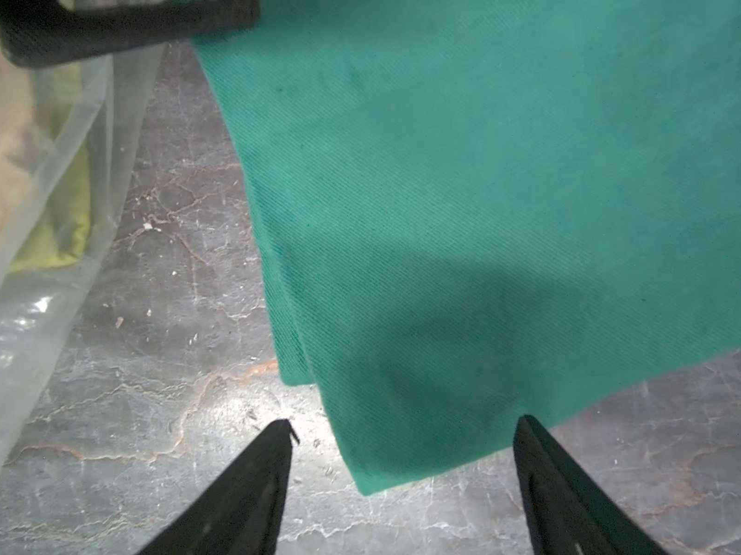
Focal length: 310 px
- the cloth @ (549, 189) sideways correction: 0.061 meters right
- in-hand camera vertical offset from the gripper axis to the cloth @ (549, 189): 0.057 meters up
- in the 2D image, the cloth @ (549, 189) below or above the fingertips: above
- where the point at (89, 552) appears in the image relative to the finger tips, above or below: below
